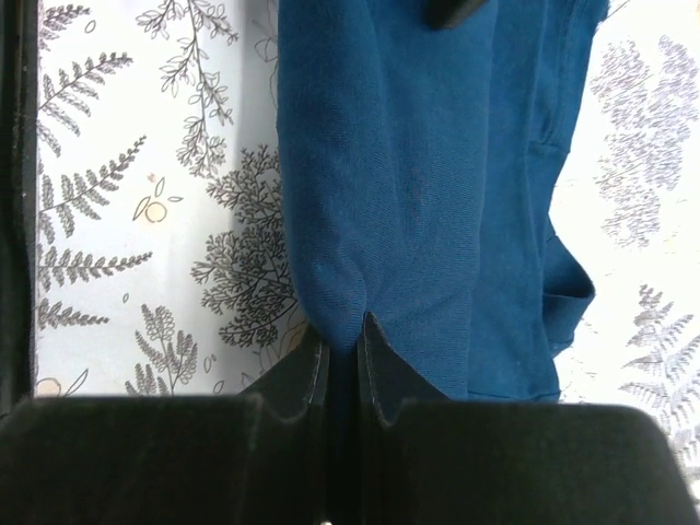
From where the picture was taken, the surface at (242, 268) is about 17cm away.
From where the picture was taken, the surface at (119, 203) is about 16cm away.
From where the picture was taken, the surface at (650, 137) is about 25cm away.
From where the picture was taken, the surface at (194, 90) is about 16cm away.
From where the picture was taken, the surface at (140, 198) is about 16cm away.
